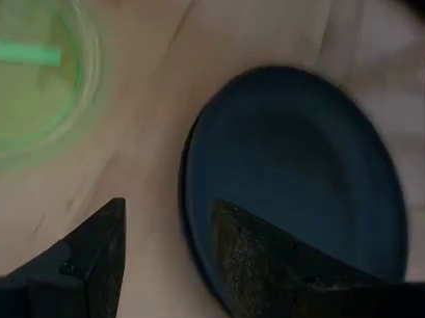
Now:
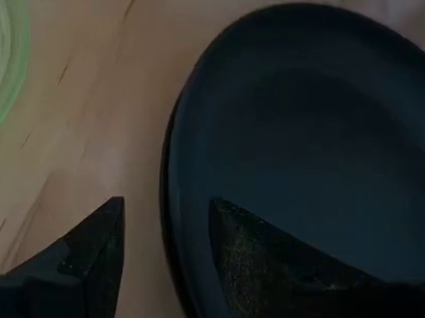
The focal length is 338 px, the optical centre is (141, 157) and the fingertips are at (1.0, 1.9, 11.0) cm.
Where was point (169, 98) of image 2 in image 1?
[192, 112]
